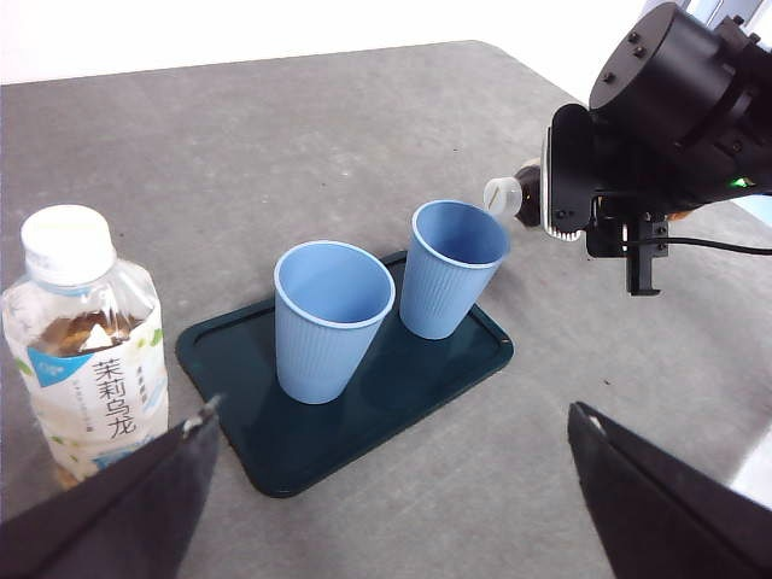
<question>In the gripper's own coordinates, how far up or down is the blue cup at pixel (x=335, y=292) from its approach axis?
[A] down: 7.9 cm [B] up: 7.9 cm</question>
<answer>[A] down: 7.9 cm</answer>
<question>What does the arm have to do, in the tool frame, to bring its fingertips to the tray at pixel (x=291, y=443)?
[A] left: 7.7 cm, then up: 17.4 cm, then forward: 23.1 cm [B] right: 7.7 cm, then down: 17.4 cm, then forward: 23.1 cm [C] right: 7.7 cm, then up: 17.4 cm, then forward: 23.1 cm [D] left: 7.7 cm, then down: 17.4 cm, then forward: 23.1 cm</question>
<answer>[D] left: 7.7 cm, then down: 17.4 cm, then forward: 23.1 cm</answer>
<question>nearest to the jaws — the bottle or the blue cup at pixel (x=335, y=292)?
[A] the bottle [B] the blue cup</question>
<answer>[A] the bottle</answer>
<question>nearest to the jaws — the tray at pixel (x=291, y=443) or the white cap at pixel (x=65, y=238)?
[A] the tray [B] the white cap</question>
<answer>[B] the white cap</answer>
